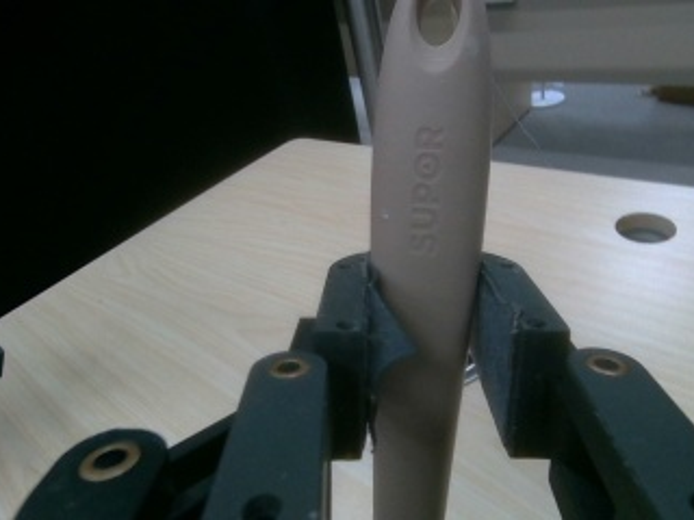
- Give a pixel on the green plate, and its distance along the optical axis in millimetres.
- No green plate in view
- what depth is the handle at [426, 217] at
(in millimetres) No need to be exact.
- About 89 millimetres
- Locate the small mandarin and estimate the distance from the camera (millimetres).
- Can't see any small mandarin
